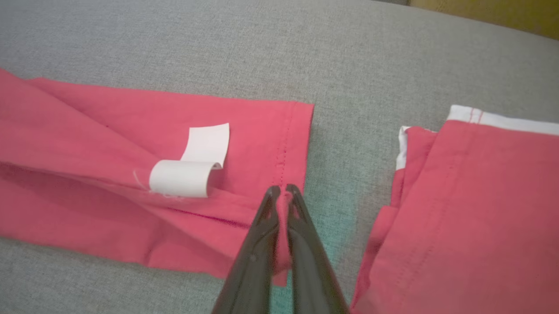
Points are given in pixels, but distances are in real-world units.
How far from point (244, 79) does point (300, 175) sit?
103 mm

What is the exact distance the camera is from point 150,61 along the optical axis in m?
0.193

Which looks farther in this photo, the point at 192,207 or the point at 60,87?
the point at 60,87

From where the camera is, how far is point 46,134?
131mm

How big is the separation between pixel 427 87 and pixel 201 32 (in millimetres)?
201

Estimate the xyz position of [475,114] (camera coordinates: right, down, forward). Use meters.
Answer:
(0.120, -0.026, 0.131)

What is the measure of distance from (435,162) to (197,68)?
18.5 cm

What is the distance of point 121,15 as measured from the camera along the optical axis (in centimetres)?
23.0

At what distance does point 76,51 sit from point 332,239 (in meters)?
0.282

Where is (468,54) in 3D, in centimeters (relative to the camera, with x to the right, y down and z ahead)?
(17.2, -9.4, 19.7)

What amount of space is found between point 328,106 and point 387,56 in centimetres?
7.8

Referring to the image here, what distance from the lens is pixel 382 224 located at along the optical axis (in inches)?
4.47

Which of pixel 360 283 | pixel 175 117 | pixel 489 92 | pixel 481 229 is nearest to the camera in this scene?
pixel 481 229

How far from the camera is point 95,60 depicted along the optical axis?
19.8 centimetres

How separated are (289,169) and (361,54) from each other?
0.446 feet

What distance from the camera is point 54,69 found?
0.646ft

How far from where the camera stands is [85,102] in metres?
0.151

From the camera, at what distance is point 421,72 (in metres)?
0.182

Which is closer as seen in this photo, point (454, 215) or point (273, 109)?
point (454, 215)

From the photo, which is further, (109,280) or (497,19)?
(497,19)

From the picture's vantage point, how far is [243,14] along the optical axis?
222 millimetres

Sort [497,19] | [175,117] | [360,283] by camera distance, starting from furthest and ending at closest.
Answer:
[497,19]
[175,117]
[360,283]

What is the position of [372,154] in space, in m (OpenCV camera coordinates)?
(0.063, -0.002, 0.148)
